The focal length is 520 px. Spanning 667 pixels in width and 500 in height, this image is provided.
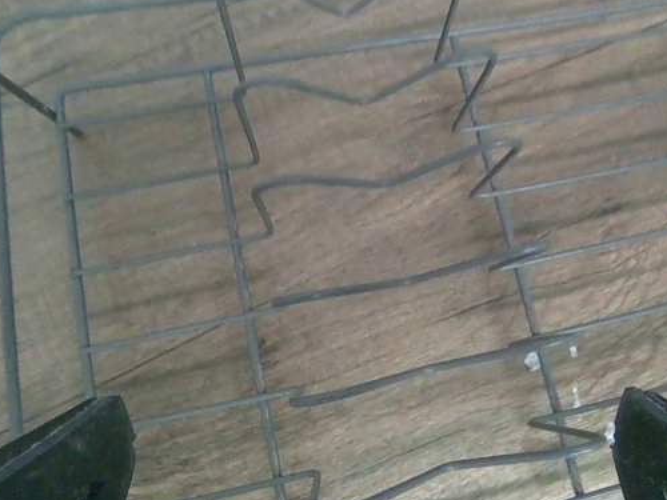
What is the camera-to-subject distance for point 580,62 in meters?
0.242

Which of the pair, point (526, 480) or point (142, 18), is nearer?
point (526, 480)

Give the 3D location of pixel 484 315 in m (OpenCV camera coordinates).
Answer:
(0.065, 0.028, 0.221)

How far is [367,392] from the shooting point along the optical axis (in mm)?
215

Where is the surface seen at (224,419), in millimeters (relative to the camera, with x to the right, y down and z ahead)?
(-43, 67, 213)

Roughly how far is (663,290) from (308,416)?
6.50 inches

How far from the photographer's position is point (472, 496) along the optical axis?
20.8cm

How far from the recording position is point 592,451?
0.692 ft

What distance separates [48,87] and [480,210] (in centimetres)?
19.9

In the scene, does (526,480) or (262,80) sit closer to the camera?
(526,480)

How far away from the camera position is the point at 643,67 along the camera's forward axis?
242 mm

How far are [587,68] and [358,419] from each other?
7.67 inches

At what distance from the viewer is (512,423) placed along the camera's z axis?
8.38 inches

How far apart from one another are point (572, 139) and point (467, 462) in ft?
0.496

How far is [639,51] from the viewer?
243 millimetres

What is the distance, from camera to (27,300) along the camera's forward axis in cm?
22.0

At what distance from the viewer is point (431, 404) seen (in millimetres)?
214

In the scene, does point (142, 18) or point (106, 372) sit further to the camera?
point (142, 18)

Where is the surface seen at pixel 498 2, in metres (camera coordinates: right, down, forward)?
(0.081, -0.122, 0.247)

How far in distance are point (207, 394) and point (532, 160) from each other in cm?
17.4
